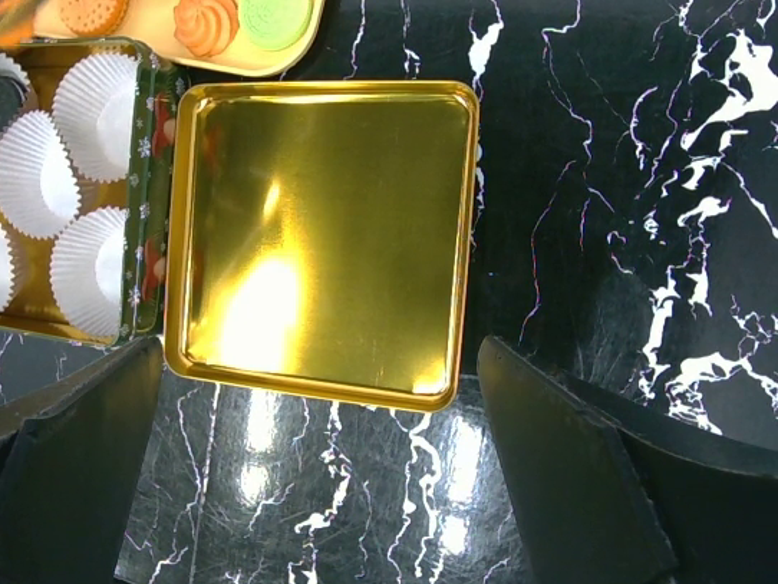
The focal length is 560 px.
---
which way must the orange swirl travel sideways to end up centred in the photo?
Right
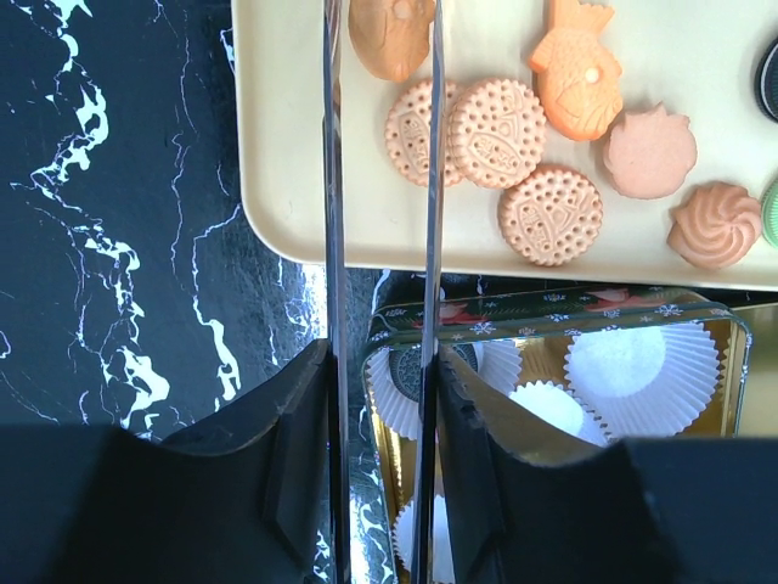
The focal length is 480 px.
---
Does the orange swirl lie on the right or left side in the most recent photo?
Right
